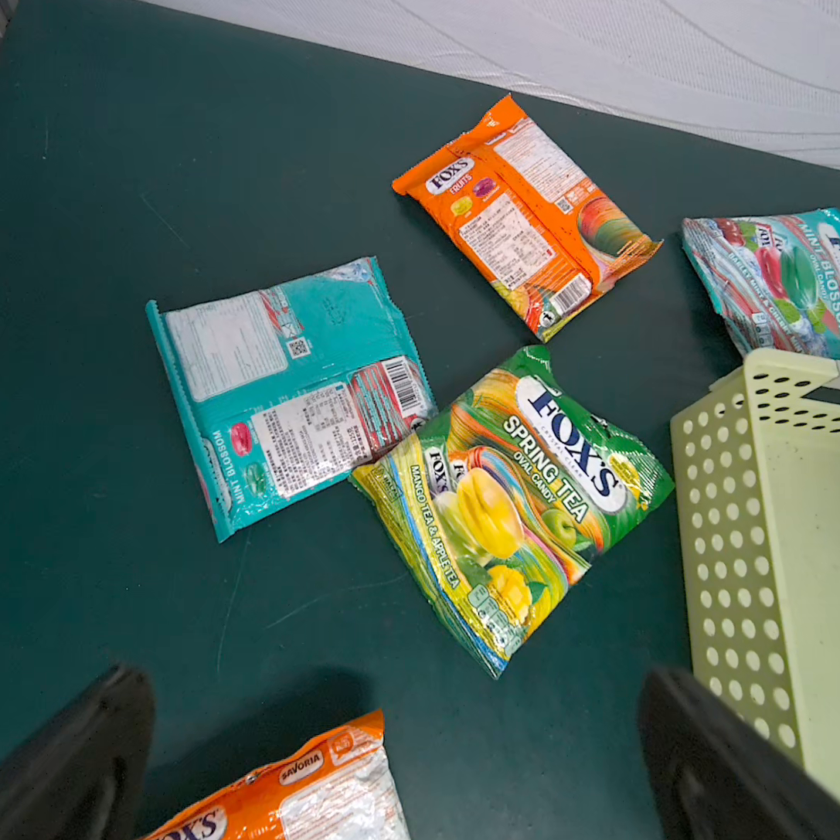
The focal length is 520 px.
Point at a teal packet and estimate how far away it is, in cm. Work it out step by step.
Position in the image: (294, 362)
Edges: (181, 422), (415, 348)
Size in the image = √((415 - 181)² + (422 - 348)²) = 245 px
True size ≈ 14.8 cm
Depth = focal length · true size / size in the image = 520 · 14.8 / 245 = 31.4 cm
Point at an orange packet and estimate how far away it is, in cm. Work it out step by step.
Position in the image: (546, 236)
Edges: (453, 140), (603, 293)
Size in the image = √((603 - 453)² + (293 - 140)²) = 214 px
True size ≈ 16.1 cm
Depth = focal length · true size / size in the image = 520 · 16.1 / 214 = 39.1 cm
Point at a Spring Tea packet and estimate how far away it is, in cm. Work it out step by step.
Position in the image: (515, 484)
Edges: (417, 582), (588, 412)
Size in the image = √((588 - 417)² + (582 - 412)²) = 241 px
True size ≈ 15.1 cm
Depth = focal length · true size / size in the image = 520 · 15.1 / 241 = 32.6 cm
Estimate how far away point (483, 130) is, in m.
0.41
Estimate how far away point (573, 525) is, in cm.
31.4
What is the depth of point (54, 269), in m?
0.33
